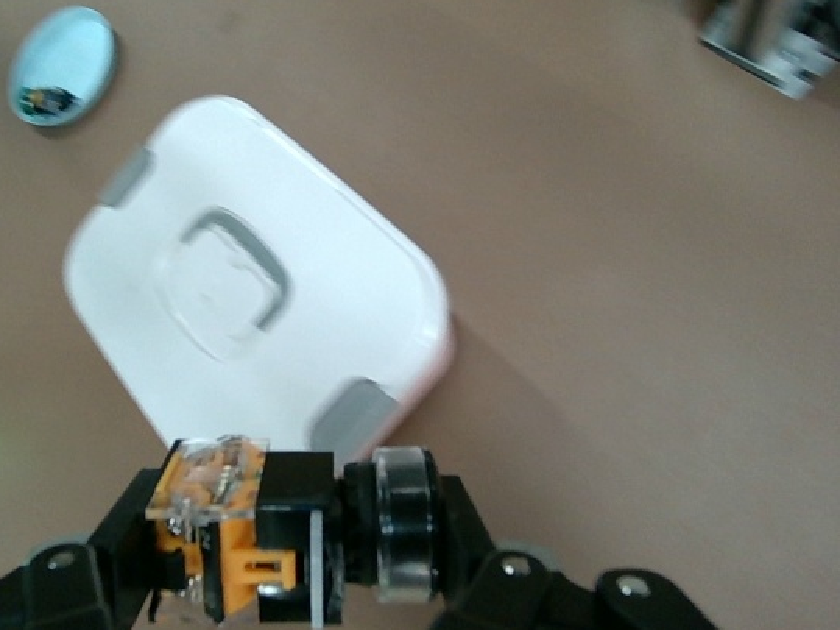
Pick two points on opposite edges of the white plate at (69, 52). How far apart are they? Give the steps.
Real span ≈ 17.9 cm
Opposite edges: (32, 123), (94, 11)
Span in the image = √((94 - 32)² + (123 - 11)²) = 128 px
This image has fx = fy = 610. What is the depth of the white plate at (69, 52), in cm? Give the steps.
Depth = focal length · real span / span in the image = 610 · 17.9 / 128 = 85.3 cm
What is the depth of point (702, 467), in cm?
45.2
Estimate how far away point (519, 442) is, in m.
0.506
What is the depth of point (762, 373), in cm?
45.2
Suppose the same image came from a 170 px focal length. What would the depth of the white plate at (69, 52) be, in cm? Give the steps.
Depth = focal length · real span / span in the image = 170 · 17.9 / 128 = 23.8 cm
